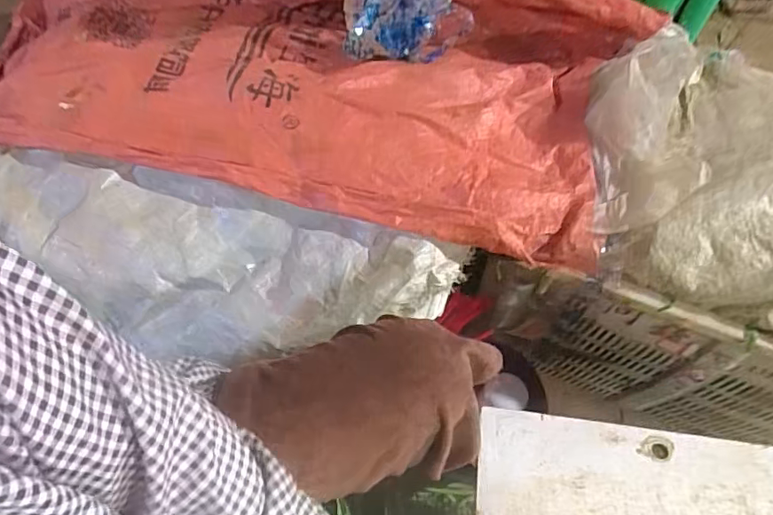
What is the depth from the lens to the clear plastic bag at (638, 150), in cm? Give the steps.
Opposite edges: (610, 60), (618, 276)
Real size across the view ≈ 26.9 cm
Size in pixels = sqrt((618 - 610)^2 + (276 - 60)^2) = 216 px
Focal length ≈ 540 px
Distance = focal length * real size / size in pixels = 540 * 26.9 / 216 = 67.2 cm
